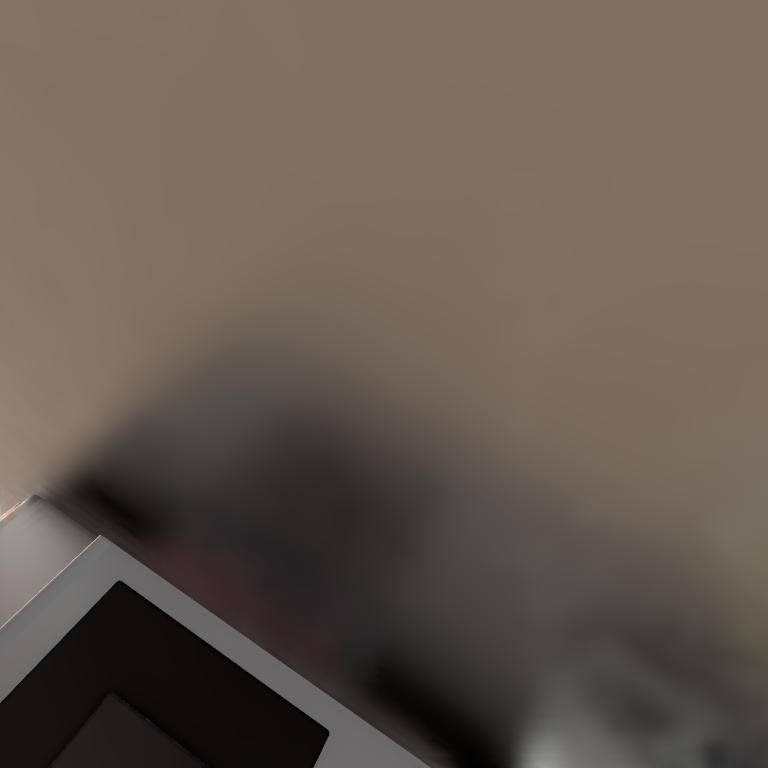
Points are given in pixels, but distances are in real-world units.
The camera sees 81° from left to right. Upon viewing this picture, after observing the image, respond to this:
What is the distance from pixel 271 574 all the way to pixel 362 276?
0.206 metres

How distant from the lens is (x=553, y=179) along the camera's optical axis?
0.065 m

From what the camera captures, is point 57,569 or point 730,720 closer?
point 730,720

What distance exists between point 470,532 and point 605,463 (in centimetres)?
5.1

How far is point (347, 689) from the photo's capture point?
32.8cm

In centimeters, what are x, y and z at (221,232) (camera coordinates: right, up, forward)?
(-3.8, 3.5, 10.3)

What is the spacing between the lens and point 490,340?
3.42 inches

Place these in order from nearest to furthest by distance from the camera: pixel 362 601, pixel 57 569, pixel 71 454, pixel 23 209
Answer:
pixel 23 209
pixel 362 601
pixel 71 454
pixel 57 569

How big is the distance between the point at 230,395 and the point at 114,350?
5.6cm

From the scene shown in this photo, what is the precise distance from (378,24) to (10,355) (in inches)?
9.87

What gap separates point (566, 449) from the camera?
0.310ft

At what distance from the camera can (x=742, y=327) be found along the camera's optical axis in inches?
2.57

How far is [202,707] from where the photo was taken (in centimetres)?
34.5

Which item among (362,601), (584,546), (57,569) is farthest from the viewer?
(57,569)

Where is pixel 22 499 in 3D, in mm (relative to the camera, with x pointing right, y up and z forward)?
(-416, -133, 513)

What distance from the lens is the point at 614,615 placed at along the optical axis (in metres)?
0.122

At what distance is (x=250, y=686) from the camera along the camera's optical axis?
360mm

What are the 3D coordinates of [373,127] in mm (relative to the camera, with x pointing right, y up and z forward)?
(-2, 42, 73)

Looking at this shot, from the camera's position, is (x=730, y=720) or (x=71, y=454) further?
(x=71, y=454)

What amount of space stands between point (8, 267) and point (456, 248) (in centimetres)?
17.7

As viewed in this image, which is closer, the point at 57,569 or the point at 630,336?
the point at 630,336

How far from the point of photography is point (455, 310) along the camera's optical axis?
0.284ft

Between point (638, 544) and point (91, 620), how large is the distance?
1.399 feet
